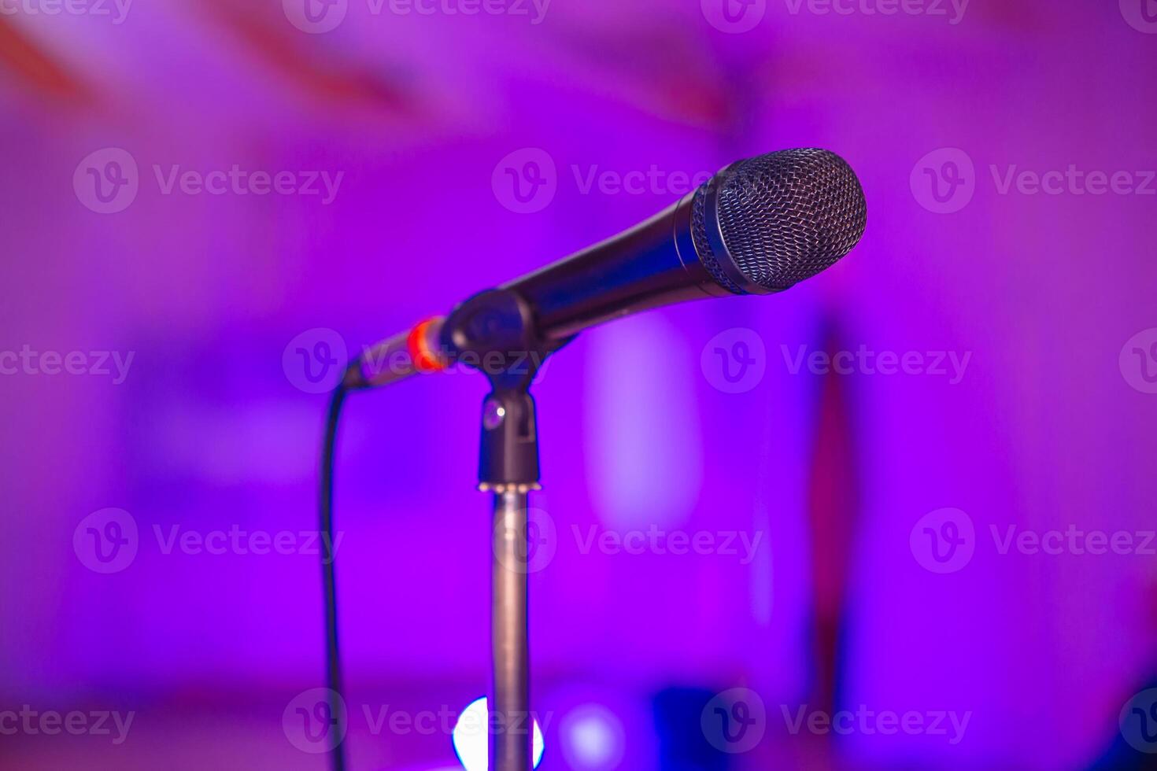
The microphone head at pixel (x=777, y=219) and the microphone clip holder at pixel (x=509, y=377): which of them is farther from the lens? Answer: The microphone clip holder is further away.
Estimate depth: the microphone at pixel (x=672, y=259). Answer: The camera is 0.284 m from the microphone at pixel (x=672, y=259).
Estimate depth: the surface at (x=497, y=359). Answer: I'd estimate 0.318 m.
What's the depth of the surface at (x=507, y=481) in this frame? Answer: Approximately 0.308 m.
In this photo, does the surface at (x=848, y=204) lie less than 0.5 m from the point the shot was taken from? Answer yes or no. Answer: Yes.
